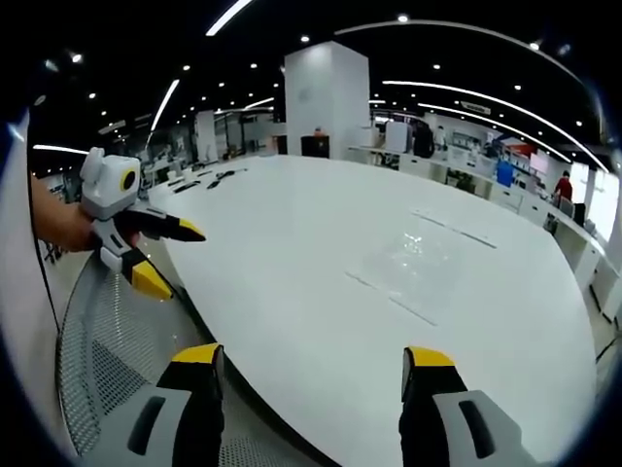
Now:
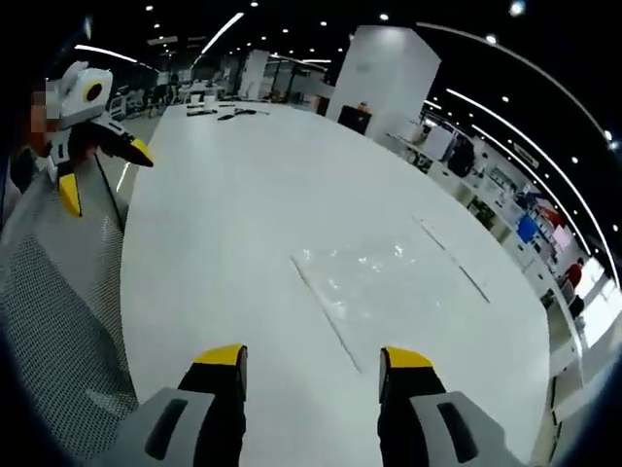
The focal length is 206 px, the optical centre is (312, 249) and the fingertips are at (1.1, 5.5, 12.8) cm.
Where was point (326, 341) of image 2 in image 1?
[402, 315]
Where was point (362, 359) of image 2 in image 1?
[432, 316]
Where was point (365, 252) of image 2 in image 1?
[392, 249]
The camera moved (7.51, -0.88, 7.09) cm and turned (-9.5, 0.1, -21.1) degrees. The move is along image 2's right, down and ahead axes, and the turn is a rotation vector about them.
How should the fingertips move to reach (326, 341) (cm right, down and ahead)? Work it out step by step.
In image 1: (402, 315)
Lens distortion: too large to triangulate
Estimated depth ≈ 19.7 cm
Right of the camera ≈ 1.4 cm
Down from the camera ≈ 9.5 cm
Offset = (right, down, depth) − fingertips = (1.4, 9.5, 19.7) − (1.1, 5.5, 12.8) = (0.3, 4.0, 6.9) cm
Is that point where the fingertips would close? no
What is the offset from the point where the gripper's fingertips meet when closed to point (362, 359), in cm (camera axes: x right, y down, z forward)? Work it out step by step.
In image 1: (432, 316)
Lens distortion: too large to triangulate
Estimated depth ≈ 19.1 cm
Right of the camera ≈ 5.3 cm
Down from the camera ≈ 11.6 cm
Offset = (right, down, depth) − fingertips = (5.3, 11.6, 19.1) − (1.1, 5.5, 12.8) = (4.2, 6.1, 6.3) cm
Is that point where the fingertips would close? no
